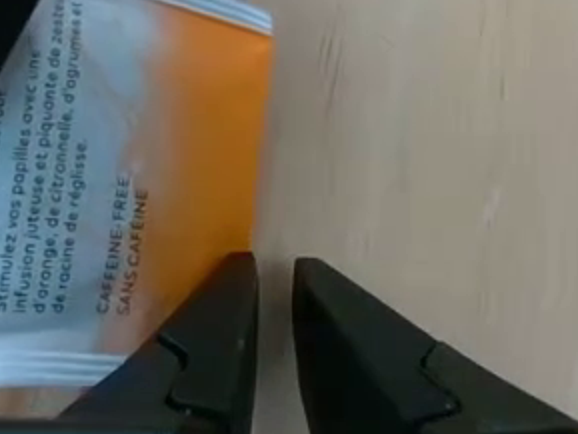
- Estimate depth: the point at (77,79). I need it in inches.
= 3.3
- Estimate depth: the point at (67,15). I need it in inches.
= 3.2
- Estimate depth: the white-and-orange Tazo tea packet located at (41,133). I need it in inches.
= 3.2
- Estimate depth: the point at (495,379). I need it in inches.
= 2.7
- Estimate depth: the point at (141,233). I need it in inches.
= 3.5
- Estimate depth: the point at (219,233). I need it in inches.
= 3.7
